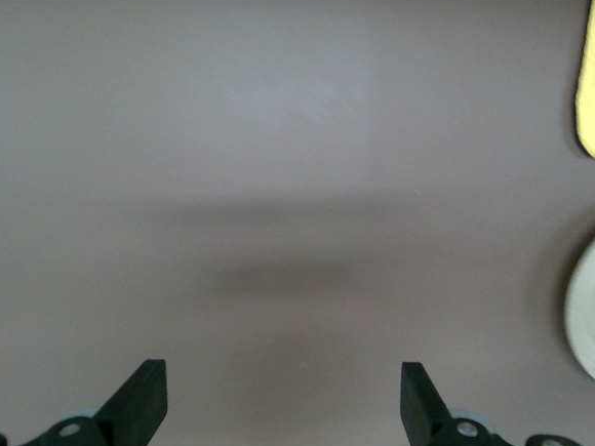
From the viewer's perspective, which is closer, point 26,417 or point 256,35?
point 256,35

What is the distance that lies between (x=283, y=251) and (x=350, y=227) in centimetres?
9.3

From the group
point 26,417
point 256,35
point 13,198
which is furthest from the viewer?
point 26,417

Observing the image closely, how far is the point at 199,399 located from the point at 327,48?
1.635 feet

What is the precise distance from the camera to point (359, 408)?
0.573 metres

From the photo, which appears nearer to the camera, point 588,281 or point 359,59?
point 359,59

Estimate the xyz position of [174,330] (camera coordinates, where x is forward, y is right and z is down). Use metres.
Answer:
(0.542, -0.165, 0.145)

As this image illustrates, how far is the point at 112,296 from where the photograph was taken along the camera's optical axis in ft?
1.739

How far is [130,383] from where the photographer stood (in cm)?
13.2

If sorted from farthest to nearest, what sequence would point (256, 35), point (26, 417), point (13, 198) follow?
1. point (26, 417)
2. point (13, 198)
3. point (256, 35)

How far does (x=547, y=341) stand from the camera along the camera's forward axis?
562 mm

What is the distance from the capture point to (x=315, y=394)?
22.30 inches

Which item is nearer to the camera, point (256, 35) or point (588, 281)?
point (256, 35)

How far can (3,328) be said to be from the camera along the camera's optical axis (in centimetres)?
53.5

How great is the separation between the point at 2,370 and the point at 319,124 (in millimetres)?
534

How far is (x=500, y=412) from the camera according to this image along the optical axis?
582 mm

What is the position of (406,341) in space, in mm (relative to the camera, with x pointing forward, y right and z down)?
(553, 153, 167)

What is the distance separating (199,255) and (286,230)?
11.8 centimetres

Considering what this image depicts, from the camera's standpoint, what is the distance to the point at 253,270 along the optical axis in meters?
0.528

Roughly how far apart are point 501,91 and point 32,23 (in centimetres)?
56.8

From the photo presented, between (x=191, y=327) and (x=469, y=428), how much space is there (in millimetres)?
486

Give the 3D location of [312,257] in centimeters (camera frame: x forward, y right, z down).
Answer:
(52.7, 2.0, 4.6)

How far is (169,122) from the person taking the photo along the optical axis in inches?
19.21
